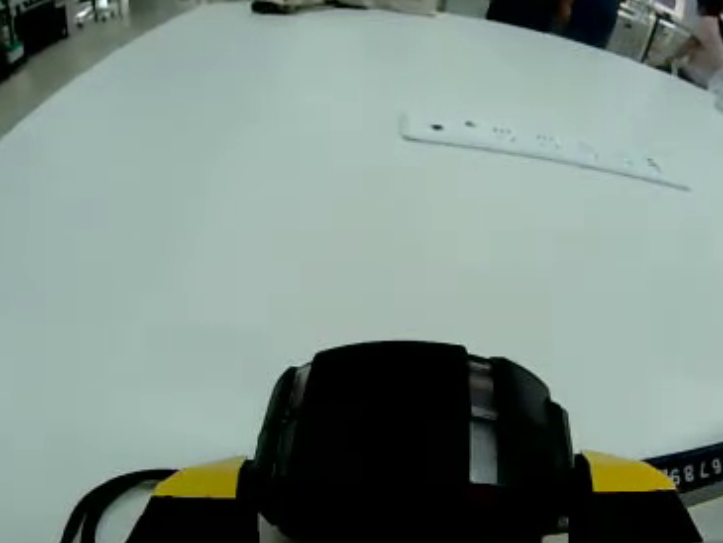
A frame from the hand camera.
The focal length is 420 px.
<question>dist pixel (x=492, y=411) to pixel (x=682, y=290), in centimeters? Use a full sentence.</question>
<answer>Pixel (x=492, y=411) and pixel (x=682, y=290) are 23.7 cm apart.</answer>
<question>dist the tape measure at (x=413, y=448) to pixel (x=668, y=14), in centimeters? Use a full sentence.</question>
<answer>The tape measure at (x=413, y=448) and pixel (x=668, y=14) are 401.2 cm apart.</answer>
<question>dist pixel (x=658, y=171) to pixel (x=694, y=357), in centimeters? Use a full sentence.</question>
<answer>Pixel (x=658, y=171) and pixel (x=694, y=357) are 24.6 cm apart.</answer>
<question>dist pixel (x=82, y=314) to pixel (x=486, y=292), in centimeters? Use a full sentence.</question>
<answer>Pixel (x=82, y=314) and pixel (x=486, y=292) are 21.8 cm apart.</answer>
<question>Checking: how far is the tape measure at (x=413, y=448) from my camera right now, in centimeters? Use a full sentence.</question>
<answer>The range from the camera to the tape measure at (x=413, y=448) is 7.2 cm.</answer>
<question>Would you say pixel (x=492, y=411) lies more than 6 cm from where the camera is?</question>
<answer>yes</answer>
